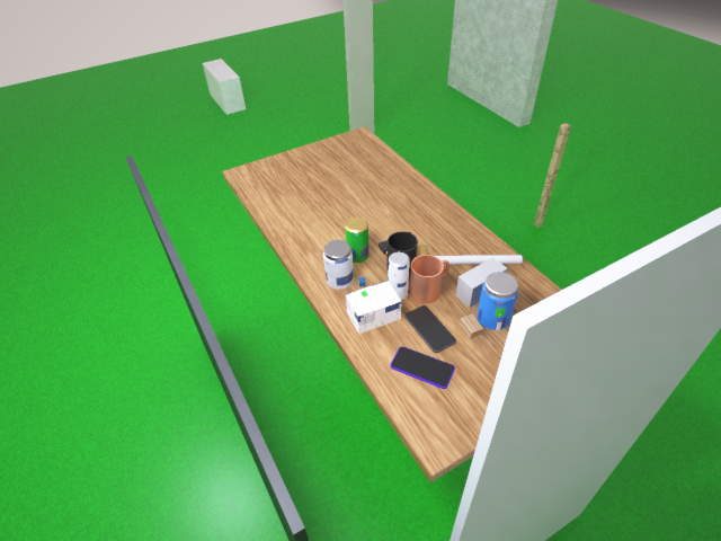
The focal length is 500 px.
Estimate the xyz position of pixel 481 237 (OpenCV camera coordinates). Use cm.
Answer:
(36.5, -10.0, 150.5)

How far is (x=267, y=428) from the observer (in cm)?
197.0

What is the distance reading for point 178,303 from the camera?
246.0 cm

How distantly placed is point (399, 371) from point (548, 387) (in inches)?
21.34

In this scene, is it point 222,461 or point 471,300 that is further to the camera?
point 222,461

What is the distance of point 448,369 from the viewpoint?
1.166 meters

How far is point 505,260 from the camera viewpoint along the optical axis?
4.600 ft

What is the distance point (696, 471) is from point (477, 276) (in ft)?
4.145

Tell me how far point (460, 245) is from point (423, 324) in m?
0.333

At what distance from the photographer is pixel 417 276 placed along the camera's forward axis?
1.267 meters

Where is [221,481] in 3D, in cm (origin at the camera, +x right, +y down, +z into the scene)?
(-50.9, 77.3, 182.6)

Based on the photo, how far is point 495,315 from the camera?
120.8 centimetres

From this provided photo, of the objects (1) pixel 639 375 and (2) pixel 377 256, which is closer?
(1) pixel 639 375

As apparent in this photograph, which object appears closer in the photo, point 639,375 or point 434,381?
point 639,375

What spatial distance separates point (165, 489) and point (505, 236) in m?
2.022

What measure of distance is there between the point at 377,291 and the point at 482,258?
341mm

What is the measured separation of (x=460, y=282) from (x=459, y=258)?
0.134 meters

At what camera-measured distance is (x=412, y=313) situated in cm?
128.9

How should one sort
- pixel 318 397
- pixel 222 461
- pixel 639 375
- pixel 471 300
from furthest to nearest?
pixel 318 397, pixel 222 461, pixel 471 300, pixel 639 375

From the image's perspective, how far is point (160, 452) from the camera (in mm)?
1914

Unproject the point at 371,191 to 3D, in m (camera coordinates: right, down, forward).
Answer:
(0.036, -0.269, 1.691)

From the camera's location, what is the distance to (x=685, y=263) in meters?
0.635

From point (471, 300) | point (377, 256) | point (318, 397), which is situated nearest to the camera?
point (471, 300)
